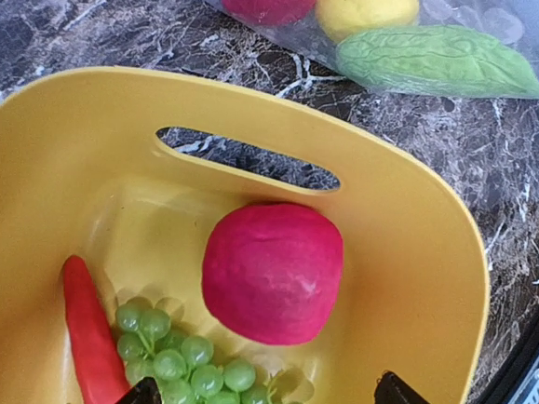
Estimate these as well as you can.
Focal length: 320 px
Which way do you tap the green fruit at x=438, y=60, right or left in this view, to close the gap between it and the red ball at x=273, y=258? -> left
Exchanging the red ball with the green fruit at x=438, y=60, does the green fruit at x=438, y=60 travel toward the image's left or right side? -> left
